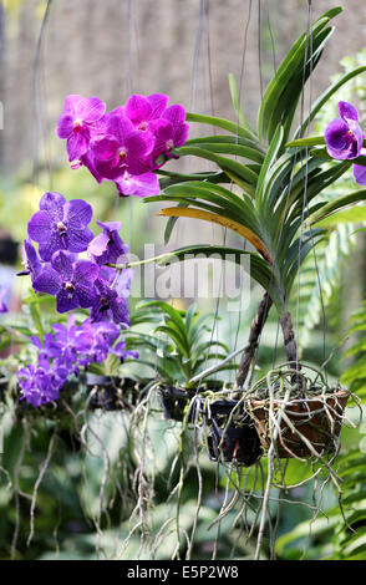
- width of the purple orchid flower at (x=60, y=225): 0.08 metres.
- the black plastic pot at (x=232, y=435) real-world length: 0.09 metres.
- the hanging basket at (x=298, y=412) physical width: 0.12 metres.
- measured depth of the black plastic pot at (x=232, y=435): 1.22 metres.
